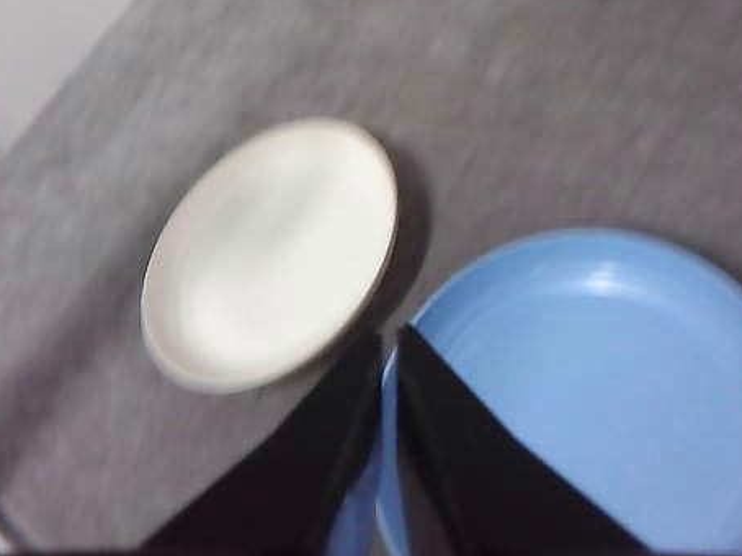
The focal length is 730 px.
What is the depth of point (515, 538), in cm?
6.7
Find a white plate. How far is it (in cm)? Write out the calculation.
Pixel: (268, 257)
Opposite edges: (158, 366), (379, 145)
Size in the image = √((379 - 158)² + (366 - 145)²) = 313 px
Actual size ≈ 19.9 cm
Distance from the camera = focal length × actual size / size in the image = 730 × 19.9 / 313 = 46.4 cm
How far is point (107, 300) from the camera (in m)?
0.576
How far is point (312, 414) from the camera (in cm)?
9.2
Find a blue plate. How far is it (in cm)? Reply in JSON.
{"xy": [618, 352], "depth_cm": 36.0}
